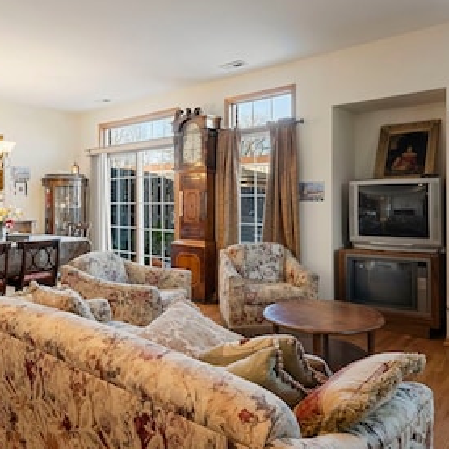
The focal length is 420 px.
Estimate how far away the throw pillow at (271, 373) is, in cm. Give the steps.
Opposite edges: (232, 362), (300, 401)
Physical size: about 23.8 cm
Size in the image = sqrt((300 - 232)^2 + (401 - 362)^2) = 78 px
Depth = focal length * physical size / size in the image = 420 * 23.8 / 78 = 128.2 cm
